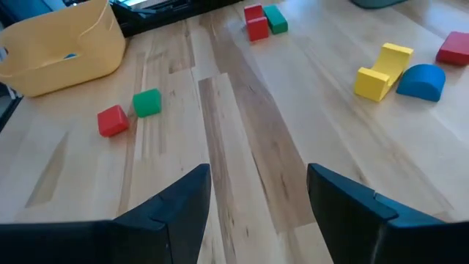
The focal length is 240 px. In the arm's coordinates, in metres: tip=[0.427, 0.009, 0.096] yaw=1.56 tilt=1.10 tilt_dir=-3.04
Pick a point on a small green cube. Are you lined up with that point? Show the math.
Small green cube: pixel (147, 99)
Where the gripper would land, going straight down: (281, 243)
Gap right in the picture ≈ -0.150 m
Gap up in the picture ≈ 0.180 m
Picture right, in the arm's axes = (cos(yaw), sin(yaw)) = (cos(1.56), sin(1.56)) = (0.011, 1.000)
Picture up, in the arm's axes = (-sin(yaw), cos(yaw)) = (-1.000, 0.011)
Move = gap right × picture right + gap up × picture up = -0.150 × (0.011, 1.000) + 0.180 × (-1.000, 0.011) = (-0.182, -0.148) m
New position = tip + move = (0.427, 0.009) + (-0.182, -0.148) = (0.245, -0.139) m
Length of the move = √((-0.182)² + (-0.148)²) = 0.235 m
Lined up (within 0.02 m)? 0.235 ≥ 0.02, so no
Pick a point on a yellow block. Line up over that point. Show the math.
Yellow block: pixel (377, 79)
Where the gripper would land, going straight down: (281, 243)
Gap right in the picture ≈ 0.113 m
Gap up in the picture ≈ 0.136 m
Picture right, in the arm's axes = (cos(yaw), sin(yaw)) = (cos(1.56), sin(1.56)) = (0.011, 1.000)
Picture up, in the arm's axes = (-sin(yaw), cos(yaw)) = (-1.000, 0.011)
Move = gap right × picture right + gap up × picture up = 0.113 × (0.011, 1.000) + 0.136 × (-1.000, 0.011) = (-0.135, 0.114) m
New position = tip + move = (0.427, 0.009) + (-0.135, 0.114) = (0.292, 0.123) m
Length of the move = √((-0.135)² + 0.114²) = 0.177 m
Lined up already (within 0.02 m)? 0.177 ≥ 0.02, so no
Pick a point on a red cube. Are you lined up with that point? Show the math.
Red cube: pixel (113, 121)
Where the gripper would land, going straight down: (281, 243)
Gap right in the picture ≈ -0.186 m
Gap up in the picture ≈ 0.146 m
Picture right, in the arm's axes = (cos(yaw), sin(yaw)) = (cos(1.56), sin(1.56)) = (0.011, 1.000)
Picture up, in the arm's axes = (-sin(yaw), cos(yaw)) = (-1.000, 0.011)
Move = gap right × picture right + gap up × picture up = -0.186 × (0.011, 1.000) + 0.146 × (-1.000, 0.011) = (-0.148, -0.184) m
New position = tip + move = (0.427, 0.009) + (-0.148, -0.184) = (0.279, -0.175) m
Length of the move = √((-0.148)² + (-0.184)²) = 0.236 m
Lined up (within 0.02 m)? 0.236 ≥ 0.02, so no
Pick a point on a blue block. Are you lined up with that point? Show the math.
Blue block: pixel (423, 78)
Where the gripper would land, going straight down: (281, 243)
Gap right in the picture ≈ 0.159 m
Gap up in the picture ≈ 0.137 m
Picture right, in the arm's axes = (cos(yaw), sin(yaw)) = (cos(1.56), sin(1.56)) = (0.011, 1.000)
Picture up, in the arm's axes = (-sin(yaw), cos(yaw)) = (-1.000, 0.011)
Move = gap right × picture right + gap up × picture up = 0.159 × (0.011, 1.000) + 0.137 × (-1.000, 0.011) = (-0.135, 0.161) m
New position = tip + move = (0.427, 0.009) + (-0.135, 0.161) = (0.292, 0.170) m
Length of the move = √((-0.135)² + 0.161²) = 0.210 m
Lined up (within 0.02 m)? 0.210 ≥ 0.02, so no
